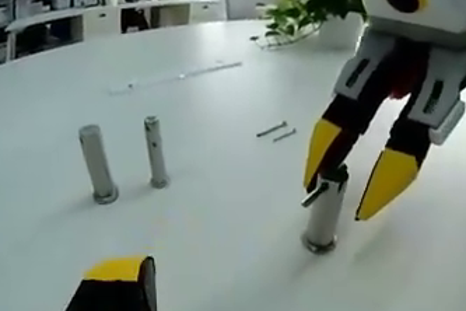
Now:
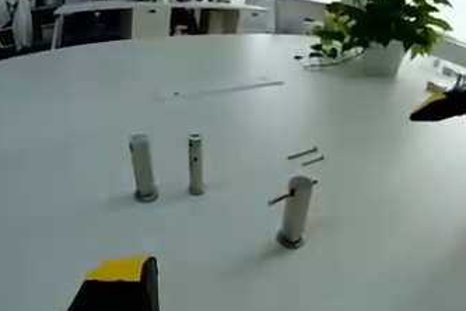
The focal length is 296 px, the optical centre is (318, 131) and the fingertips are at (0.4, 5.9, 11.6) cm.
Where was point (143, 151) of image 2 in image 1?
[96, 145]
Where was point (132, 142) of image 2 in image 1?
[82, 134]
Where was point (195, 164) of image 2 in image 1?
[154, 151]
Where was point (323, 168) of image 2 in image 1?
[296, 142]
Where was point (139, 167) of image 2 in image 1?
[93, 162]
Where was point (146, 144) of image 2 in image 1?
[98, 136]
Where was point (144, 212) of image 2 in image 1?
[106, 213]
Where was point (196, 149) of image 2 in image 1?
[154, 132]
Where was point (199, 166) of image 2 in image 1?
[159, 152]
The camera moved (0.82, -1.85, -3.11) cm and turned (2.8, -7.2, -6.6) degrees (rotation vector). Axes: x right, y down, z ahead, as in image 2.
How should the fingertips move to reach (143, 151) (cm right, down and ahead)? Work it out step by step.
Match in image 1: (96, 145)
Lens distortion: too large to triangulate
Depth: about 23.4 cm
Right of the camera: about -15.9 cm
Down from the camera: about 1.9 cm
Offset = (right, down, depth) - fingertips = (-15.9, 1.9, 23.4) - (0.4, 5.9, 11.6) = (-16.3, -4.0, 11.8) cm
Would closing now pinch that exact spot? no
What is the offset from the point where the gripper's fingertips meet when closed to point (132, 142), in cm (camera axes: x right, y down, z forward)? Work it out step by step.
Match in image 1: (82, 134)
Lens distortion: too large to triangulate
Depth: about 22.7 cm
Right of the camera: about -16.7 cm
Down from the camera: about 1.0 cm
Offset = (right, down, depth) - fingertips = (-16.7, 1.0, 22.7) - (0.4, 5.9, 11.6) = (-17.1, -4.9, 11.1) cm
Would closing now pinch that exact spot? no
